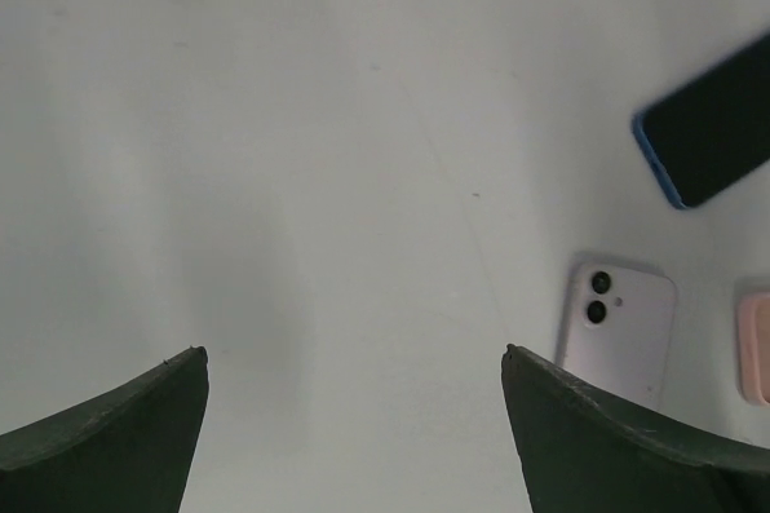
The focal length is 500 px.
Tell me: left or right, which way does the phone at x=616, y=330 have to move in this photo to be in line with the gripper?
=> left
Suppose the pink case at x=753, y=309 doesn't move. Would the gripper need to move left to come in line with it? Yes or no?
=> no
